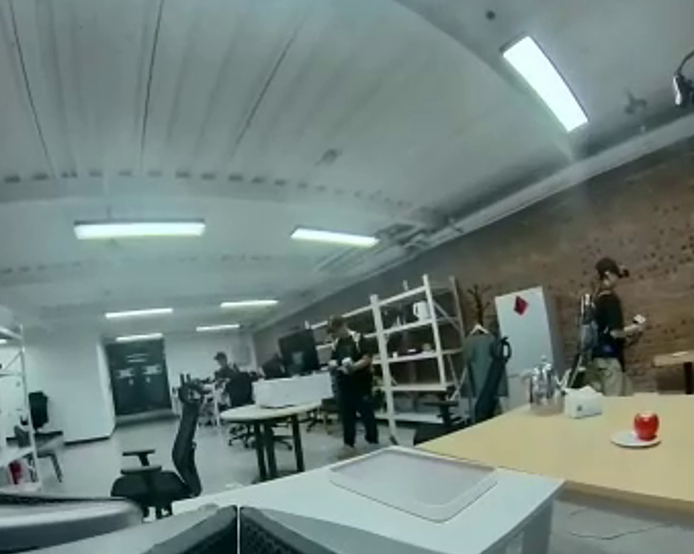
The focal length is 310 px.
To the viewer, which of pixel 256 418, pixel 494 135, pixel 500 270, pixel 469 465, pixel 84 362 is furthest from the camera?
pixel 84 362

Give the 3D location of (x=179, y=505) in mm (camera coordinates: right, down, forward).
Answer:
(-402, 584, 566)

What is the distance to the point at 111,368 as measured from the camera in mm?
4749

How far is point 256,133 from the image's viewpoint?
2.306 m

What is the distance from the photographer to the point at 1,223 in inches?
70.37

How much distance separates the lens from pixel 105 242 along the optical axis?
2.891 m

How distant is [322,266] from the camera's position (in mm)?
5269

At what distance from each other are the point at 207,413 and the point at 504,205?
6283 mm

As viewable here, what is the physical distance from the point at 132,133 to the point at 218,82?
2.301ft

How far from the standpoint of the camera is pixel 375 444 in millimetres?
3515

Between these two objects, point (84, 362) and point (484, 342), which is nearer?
point (484, 342)

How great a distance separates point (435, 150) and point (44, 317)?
6.294 metres

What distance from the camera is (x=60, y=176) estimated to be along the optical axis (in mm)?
1779

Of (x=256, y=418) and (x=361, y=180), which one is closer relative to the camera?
(x=256, y=418)

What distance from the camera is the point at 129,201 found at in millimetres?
2176

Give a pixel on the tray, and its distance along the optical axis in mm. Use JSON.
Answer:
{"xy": [414, 483], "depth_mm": 671}

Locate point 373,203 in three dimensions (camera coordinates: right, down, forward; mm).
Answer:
(316, -843, 3769)

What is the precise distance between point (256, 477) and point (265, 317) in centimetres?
407.2
